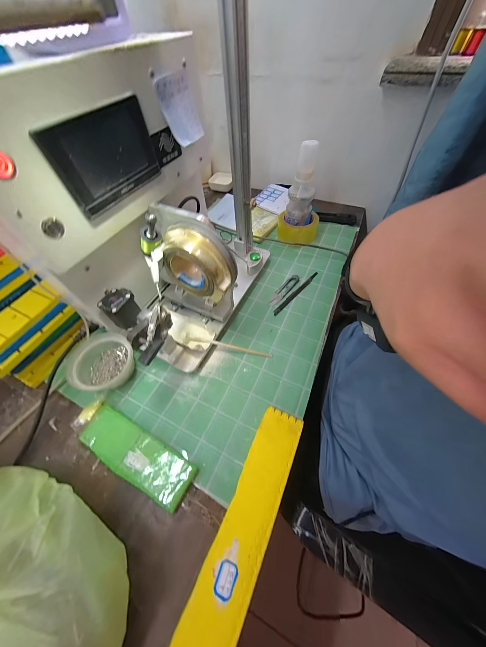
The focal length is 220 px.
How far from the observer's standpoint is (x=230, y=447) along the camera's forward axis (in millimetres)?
318

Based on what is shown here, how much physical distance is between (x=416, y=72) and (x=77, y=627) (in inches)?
34.26

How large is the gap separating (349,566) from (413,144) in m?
0.79

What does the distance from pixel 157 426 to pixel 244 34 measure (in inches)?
21.45

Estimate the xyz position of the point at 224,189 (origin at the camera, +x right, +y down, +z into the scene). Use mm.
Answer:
(-64, -458, 737)

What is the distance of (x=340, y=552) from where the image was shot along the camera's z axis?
0.28m

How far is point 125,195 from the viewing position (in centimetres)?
29.2

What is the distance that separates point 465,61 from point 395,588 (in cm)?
82.9

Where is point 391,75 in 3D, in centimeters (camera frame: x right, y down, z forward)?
(27.9, -46.9, 40.8)

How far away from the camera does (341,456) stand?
372 mm

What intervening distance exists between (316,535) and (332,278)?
453mm

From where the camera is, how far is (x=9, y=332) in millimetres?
332

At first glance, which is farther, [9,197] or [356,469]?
[356,469]

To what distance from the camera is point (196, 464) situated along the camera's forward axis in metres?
0.31

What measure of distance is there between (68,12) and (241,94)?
238mm

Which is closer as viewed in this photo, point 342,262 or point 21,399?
point 21,399

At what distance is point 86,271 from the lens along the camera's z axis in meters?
0.32

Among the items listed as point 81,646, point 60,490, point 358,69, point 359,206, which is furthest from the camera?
point 359,206

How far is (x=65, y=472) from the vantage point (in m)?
0.30

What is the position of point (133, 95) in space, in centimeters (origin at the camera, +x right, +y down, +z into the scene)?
(-13.1, -27.4, 26.0)

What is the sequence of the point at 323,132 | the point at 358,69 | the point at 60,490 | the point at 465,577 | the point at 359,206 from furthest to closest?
the point at 359,206 → the point at 323,132 → the point at 358,69 → the point at 465,577 → the point at 60,490

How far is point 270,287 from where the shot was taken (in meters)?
0.49

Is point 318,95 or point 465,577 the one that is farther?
point 318,95
